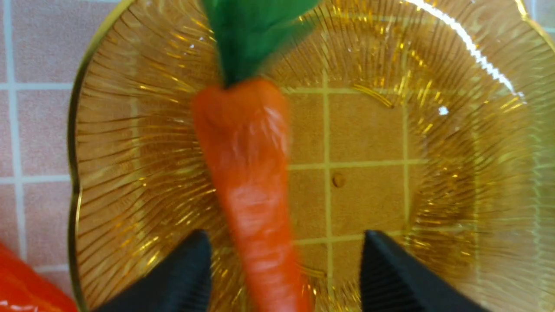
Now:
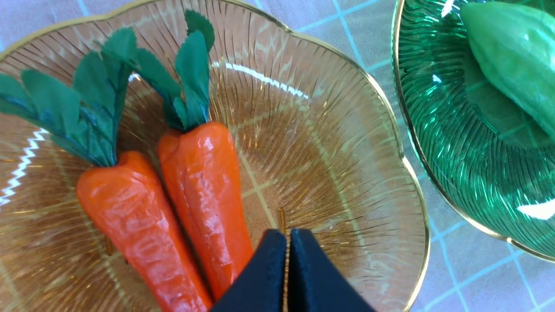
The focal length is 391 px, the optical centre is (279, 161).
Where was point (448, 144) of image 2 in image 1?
out of view
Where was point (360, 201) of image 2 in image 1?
[496, 217]
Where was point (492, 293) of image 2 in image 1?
out of view
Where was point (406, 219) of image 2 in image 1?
[539, 251]
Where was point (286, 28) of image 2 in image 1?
[526, 15]
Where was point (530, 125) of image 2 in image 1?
out of view
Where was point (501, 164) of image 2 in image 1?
out of view
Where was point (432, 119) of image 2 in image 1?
out of view
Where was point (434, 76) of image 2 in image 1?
out of view
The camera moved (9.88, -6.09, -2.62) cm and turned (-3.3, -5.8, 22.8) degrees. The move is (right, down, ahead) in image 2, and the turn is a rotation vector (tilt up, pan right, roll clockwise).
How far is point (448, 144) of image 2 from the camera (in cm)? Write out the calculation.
In image 1: out of view, so can't triangulate
Estimated depth ≈ 25.7 cm
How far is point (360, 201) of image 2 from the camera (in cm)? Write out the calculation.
In image 1: (496, 217)
Lens distortion: small
With the camera's turn undone = (496, 217) rotated by (3.3, 5.8, -22.8) degrees = (551, 96)
Parallax in x = 551 - 360 = 191 px
Pixels from centre = 551 - 279 = 272 px
Depth = (focal length × move right - pixels from centre × move ahead) / parallax = (391 × 9.88 - 272 × (-2.62)) / 191 = (3863.08 - (-712.64)) / 191 = 4575.72 / 191 = 24.0 cm
